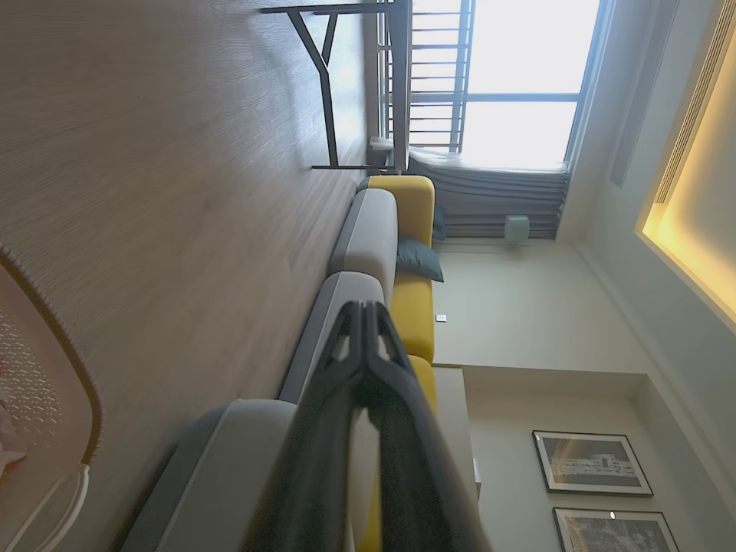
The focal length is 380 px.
[INFO] depth separation the basket seen at (24,369) to the point at (622,152): 2.70 meters
[INFO] depth separation the point at (588,343) to the point at (576,175): 0.75 meters
[INFO] depth separation the point at (311,126) to the point at (377,100): 1.59 meters
[INFO] depth separation the point at (108,285) to the point at (280,358): 0.80 meters
